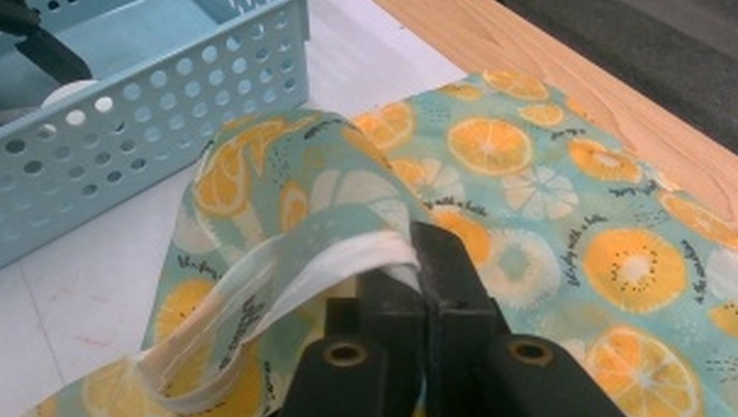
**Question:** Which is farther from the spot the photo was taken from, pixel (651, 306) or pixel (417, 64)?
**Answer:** pixel (417, 64)

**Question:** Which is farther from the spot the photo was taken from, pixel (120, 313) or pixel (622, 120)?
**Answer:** pixel (622, 120)

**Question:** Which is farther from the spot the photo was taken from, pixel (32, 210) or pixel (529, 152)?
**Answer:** pixel (529, 152)

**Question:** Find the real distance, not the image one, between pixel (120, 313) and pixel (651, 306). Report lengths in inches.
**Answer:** approx. 10.6 in

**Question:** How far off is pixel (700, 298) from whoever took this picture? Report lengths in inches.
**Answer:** approx. 10.4 in

